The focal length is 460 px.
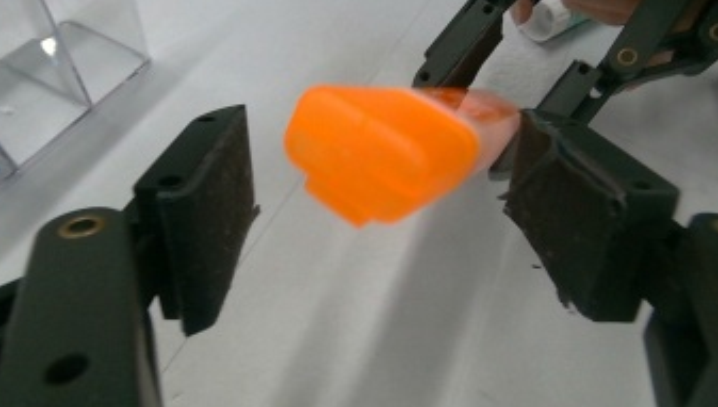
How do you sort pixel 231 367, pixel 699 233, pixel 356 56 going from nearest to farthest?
pixel 699 233 < pixel 231 367 < pixel 356 56

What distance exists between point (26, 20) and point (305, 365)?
0.16 m

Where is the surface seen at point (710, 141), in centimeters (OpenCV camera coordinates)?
(19.5, -3.4, 25.6)

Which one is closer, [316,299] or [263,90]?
[316,299]

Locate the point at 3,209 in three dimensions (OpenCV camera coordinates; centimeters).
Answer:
(-13.9, 0.3, 17.7)

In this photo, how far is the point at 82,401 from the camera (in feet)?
0.16

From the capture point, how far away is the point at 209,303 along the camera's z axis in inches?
3.48

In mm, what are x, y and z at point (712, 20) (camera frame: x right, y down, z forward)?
(93, -48, 120)

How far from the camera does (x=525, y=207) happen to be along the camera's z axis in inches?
4.26

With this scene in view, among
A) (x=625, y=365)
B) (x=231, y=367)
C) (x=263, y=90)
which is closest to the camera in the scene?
(x=231, y=367)

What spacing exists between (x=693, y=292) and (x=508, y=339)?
0.385 feet

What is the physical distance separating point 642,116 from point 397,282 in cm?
18.1

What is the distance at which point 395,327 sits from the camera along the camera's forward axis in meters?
0.17

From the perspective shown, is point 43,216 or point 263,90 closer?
point 43,216

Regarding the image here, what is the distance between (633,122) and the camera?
25.6 cm

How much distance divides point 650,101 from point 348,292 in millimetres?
216

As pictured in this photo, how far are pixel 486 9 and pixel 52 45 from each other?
0.16m

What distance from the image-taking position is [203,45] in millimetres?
242

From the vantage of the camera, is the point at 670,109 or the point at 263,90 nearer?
the point at 263,90

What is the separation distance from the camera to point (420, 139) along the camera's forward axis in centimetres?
9.9

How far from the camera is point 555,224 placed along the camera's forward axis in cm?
9.6

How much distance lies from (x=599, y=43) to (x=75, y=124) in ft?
0.99

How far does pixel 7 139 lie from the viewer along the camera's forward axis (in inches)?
7.56
